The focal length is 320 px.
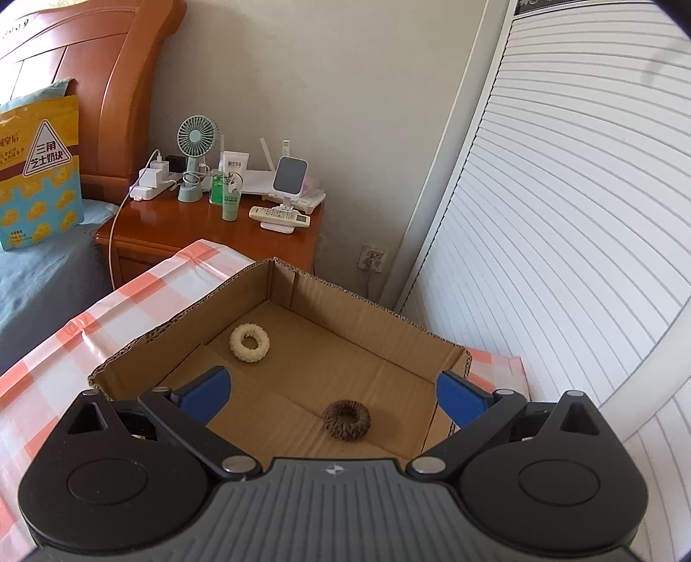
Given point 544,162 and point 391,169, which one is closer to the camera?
point 544,162

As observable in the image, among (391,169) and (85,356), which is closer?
(85,356)

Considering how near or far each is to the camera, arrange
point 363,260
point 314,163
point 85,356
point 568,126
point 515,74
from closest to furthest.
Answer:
point 85,356 < point 568,126 < point 515,74 < point 314,163 < point 363,260

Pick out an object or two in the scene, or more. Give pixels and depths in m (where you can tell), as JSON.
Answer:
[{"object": "brown scrunchie", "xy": [347, 419], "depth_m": 0.274}, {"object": "slatted wardrobe door", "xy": [561, 216], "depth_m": 0.393}, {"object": "orange-and-white checked cloth", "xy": [86, 341], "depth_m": 0.285}, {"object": "snack bag", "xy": [39, 168]}, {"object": "cream hair scrunchie", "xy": [249, 343], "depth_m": 0.338}, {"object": "wooden nightstand", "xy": [207, 225], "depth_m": 0.645}]

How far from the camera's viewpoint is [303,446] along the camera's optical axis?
0.836ft

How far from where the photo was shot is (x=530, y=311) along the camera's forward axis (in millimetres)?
443

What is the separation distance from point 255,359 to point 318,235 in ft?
1.504

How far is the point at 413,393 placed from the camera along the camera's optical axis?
336mm

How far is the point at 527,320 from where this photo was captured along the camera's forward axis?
1.463 ft

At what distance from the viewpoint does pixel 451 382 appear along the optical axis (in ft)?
0.374

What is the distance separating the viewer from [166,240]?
573 millimetres

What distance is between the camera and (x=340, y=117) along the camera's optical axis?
0.784m

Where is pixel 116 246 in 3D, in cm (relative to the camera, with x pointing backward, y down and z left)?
(-54.9, -10.3, 45.0)

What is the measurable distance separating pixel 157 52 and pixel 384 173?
724 mm

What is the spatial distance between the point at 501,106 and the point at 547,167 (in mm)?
278

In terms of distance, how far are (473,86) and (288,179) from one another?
1.870ft

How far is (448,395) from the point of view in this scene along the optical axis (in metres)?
0.115

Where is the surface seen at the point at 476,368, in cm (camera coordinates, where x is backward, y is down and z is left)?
(-40.4, 10.0, -19.4)
